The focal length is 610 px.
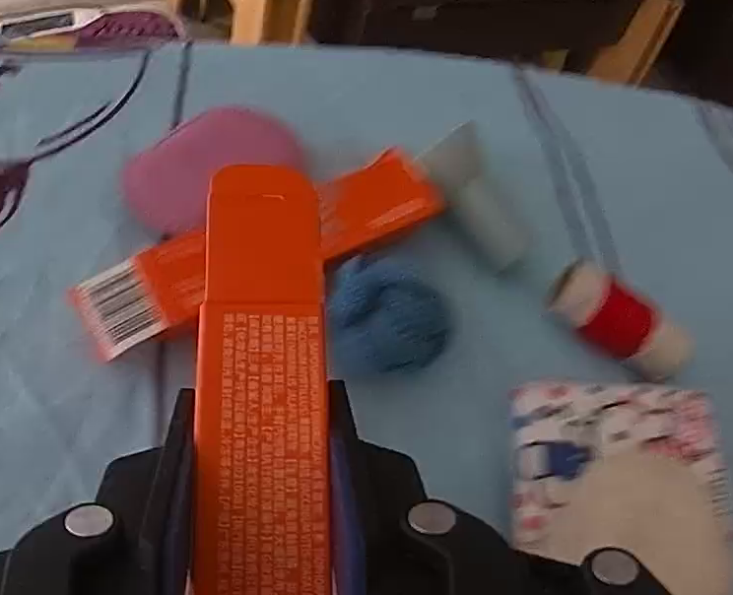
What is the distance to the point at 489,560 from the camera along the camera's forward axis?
7.7 cm

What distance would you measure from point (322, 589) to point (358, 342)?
8.0 cm

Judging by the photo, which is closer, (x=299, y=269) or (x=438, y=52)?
(x=299, y=269)

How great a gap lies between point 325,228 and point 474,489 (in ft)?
0.291

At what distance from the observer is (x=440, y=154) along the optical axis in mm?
198

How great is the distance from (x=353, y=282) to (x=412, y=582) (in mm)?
100

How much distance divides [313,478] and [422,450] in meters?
0.074

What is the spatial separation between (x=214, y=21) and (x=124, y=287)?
1.406 m

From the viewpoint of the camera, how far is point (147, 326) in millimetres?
149

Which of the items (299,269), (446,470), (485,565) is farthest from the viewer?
(446,470)

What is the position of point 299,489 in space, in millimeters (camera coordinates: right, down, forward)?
(-11, 33, 101)

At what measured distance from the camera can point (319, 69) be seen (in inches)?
9.47

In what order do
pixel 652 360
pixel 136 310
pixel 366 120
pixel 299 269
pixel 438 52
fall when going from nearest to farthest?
pixel 299 269 → pixel 136 310 → pixel 652 360 → pixel 366 120 → pixel 438 52

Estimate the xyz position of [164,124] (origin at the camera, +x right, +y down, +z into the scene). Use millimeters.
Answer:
(-72, -63, 204)

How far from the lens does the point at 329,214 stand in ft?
0.591

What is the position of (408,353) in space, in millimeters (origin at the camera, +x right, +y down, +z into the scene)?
(12, 15, 168)

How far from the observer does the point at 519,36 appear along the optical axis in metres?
1.121

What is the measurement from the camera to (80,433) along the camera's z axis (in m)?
0.145

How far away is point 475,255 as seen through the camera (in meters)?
0.213

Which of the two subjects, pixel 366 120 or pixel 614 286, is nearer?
pixel 614 286

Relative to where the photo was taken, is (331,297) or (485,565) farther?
(331,297)

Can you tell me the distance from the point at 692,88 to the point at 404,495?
217.8cm

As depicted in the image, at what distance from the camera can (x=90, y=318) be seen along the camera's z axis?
0.147 meters
